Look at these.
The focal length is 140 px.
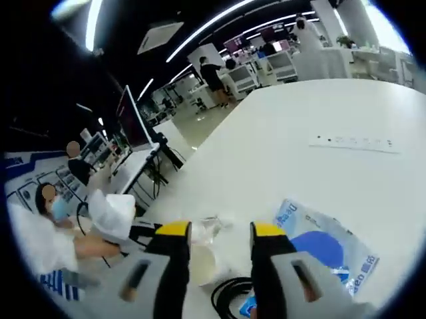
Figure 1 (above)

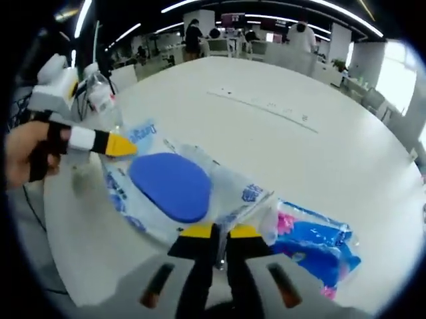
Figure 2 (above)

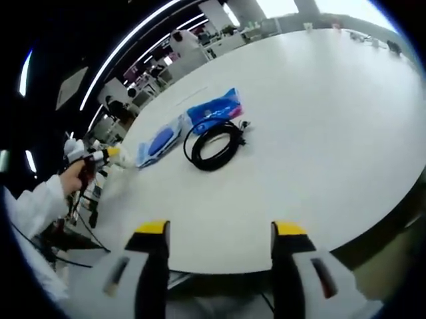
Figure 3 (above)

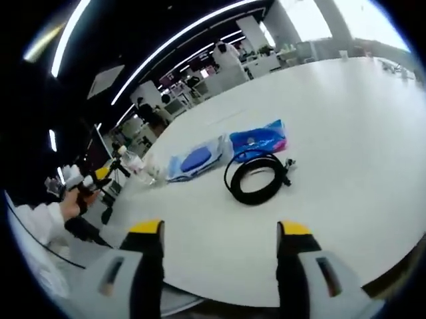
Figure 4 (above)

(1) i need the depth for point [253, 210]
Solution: 8.4 inches
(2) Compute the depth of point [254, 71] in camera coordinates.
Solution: 98.4 inches
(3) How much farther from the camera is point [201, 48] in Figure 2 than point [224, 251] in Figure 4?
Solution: 90.6 inches
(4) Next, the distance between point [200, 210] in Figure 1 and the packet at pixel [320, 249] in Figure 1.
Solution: 11.3 inches
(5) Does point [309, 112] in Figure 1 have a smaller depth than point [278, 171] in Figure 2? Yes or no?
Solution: no
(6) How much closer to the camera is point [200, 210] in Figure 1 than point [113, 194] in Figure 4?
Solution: 45.8 inches
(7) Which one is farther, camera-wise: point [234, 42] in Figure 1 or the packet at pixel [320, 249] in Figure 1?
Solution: point [234, 42] in Figure 1
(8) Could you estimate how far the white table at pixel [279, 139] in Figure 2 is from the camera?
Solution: 8.8 inches
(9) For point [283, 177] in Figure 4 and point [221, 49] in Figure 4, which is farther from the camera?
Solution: point [221, 49] in Figure 4
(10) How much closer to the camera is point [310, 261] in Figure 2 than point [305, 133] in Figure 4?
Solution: 6.9 inches
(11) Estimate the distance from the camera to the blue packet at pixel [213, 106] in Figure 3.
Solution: 12.6 inches
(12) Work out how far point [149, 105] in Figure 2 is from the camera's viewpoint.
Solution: 12.7 inches
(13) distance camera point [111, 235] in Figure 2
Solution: 4.9 inches
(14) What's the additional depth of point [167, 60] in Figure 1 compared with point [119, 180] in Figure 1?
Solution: 130.0 inches
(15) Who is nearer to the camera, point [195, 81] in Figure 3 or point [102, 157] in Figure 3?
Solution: point [102, 157] in Figure 3
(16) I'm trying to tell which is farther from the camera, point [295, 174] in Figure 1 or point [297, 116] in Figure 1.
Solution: point [297, 116] in Figure 1
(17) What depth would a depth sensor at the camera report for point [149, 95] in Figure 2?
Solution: 14.6 inches
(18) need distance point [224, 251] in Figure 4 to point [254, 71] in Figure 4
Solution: 126.4 inches
